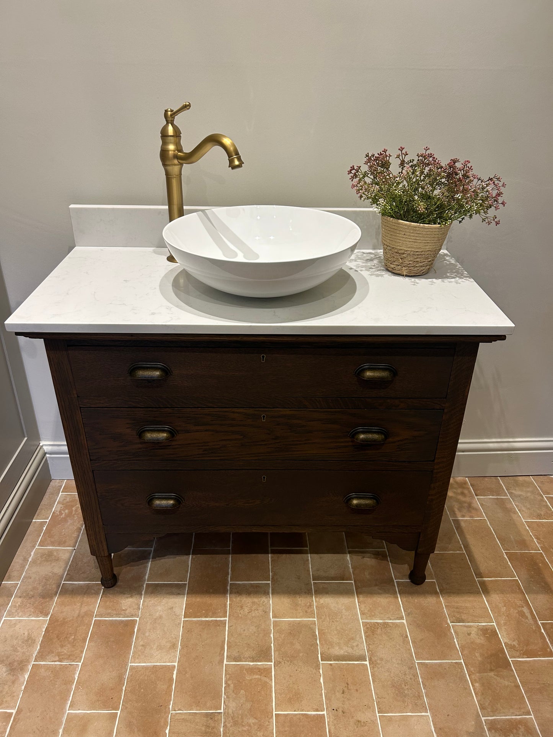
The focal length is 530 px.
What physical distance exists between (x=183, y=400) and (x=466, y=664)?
39.4 inches

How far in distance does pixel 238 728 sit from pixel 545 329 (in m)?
1.45

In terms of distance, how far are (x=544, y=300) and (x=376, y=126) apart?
767mm

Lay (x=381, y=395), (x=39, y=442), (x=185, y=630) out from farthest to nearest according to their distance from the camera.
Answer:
1. (x=39, y=442)
2. (x=185, y=630)
3. (x=381, y=395)

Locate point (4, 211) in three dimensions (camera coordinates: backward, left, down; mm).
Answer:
(-1494, 767, -443)

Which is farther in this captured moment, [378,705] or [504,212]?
[504,212]

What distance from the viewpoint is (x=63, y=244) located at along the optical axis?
60.8 inches

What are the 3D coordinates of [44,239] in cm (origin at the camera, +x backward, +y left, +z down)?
(-154, 67, -37)

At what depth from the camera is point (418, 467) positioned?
1.34 metres

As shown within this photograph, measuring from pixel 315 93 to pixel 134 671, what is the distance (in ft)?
5.07

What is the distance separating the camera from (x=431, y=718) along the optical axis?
1262mm

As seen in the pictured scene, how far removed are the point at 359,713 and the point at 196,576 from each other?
1.88ft

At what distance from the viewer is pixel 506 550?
5.54 feet

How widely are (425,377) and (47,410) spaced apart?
1.29 m

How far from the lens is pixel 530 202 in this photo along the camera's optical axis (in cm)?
153

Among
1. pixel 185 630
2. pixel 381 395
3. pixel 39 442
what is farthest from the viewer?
pixel 39 442

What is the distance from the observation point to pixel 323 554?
1655 millimetres

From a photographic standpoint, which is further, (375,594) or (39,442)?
(39,442)

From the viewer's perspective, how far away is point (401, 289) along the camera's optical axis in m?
1.27

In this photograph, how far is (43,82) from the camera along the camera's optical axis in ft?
4.40

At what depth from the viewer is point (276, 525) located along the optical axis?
144 centimetres

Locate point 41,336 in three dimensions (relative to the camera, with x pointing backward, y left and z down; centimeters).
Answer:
(-112, 50, -7)
